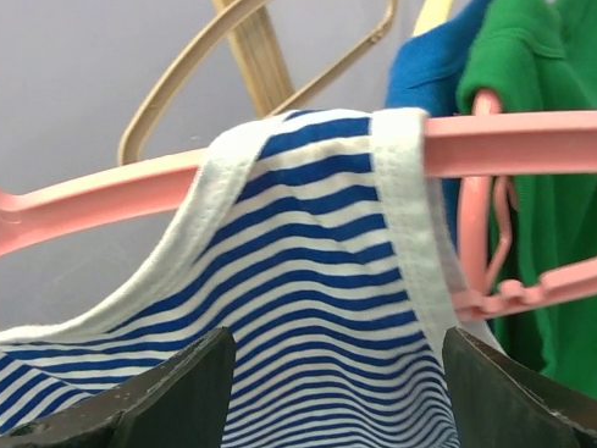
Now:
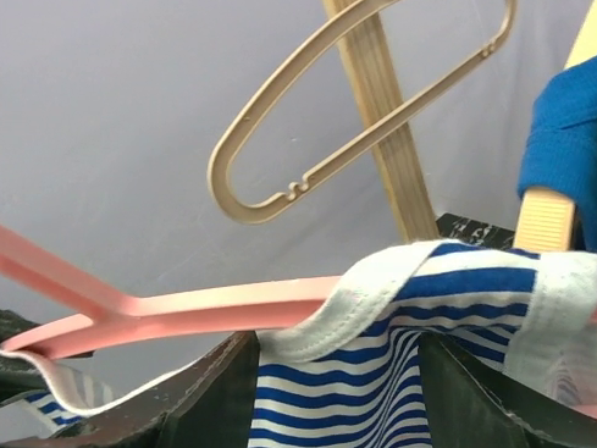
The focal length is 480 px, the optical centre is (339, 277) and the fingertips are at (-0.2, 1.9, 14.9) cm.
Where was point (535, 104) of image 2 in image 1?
[390, 69]
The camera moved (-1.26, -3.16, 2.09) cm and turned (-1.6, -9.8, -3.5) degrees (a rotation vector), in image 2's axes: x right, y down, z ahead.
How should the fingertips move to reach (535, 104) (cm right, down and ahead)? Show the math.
Match in image 1: (390, 69)
Lens distortion: small
Corrected for the turn = (390, 69) rotated by (1.6, 9.8, 3.5) degrees = (491, 51)
Shift in y = 51 - 104 = -53 px
Pixels from centre = 51 - 277 = -226 px
Depth = (focal length * move down - pixels from centre * move ahead) / shift = (480 * (-3.16) - (-226) * 2.09) / (-53) = (-1516.8 - (-472.34)) / (-53) = -1044.46 / (-53) = 19.7 cm
Right of the camera = (x - centre x) * depth / focal length = (535 - 339) * 19.7 / 480 = 8.0 cm
Down from the camera = (y - centre y) * depth / focal length = (104 - 277) * 19.7 / 480 = -7.1 cm
Offset = (right, down, depth) - fingertips = (8.0, -7.1, 19.7) - (-0.2, 1.9, 14.9) = (8.2, -9.0, 4.8) cm
Between the fingers? no
